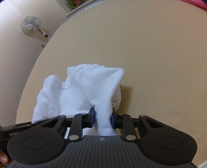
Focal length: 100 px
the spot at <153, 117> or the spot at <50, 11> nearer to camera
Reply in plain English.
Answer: That would be the spot at <153, 117>.
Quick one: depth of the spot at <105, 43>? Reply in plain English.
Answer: That's 34.7 centimeters.
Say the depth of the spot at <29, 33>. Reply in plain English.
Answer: It's about 135.2 centimeters away.
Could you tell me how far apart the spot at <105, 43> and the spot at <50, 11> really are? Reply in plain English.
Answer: Approximately 202.3 centimeters.
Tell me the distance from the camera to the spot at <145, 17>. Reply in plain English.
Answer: Maybe 33.2 centimeters.
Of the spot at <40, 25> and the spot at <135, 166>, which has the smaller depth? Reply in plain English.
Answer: The closer one is the spot at <135, 166>.
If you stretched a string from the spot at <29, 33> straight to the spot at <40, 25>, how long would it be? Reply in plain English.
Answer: My estimate is 30.1 centimeters.
